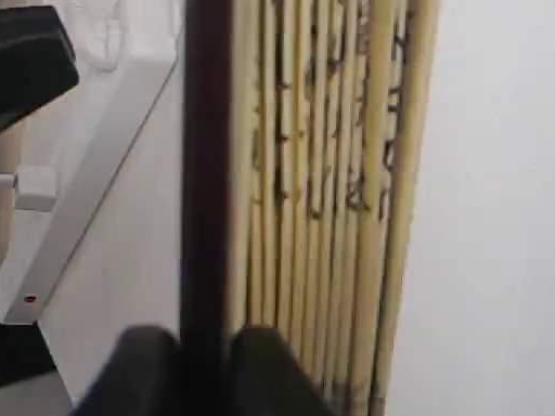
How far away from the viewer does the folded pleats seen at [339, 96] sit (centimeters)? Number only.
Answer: 11.7
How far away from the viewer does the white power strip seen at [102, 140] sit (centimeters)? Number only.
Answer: 67.2
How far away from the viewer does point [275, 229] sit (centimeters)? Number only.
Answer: 12.0
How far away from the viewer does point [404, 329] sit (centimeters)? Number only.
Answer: 36.5
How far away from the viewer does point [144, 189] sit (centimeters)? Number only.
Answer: 65.2
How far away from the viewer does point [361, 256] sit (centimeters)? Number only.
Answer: 12.6
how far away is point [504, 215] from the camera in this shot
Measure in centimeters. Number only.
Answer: 31.9
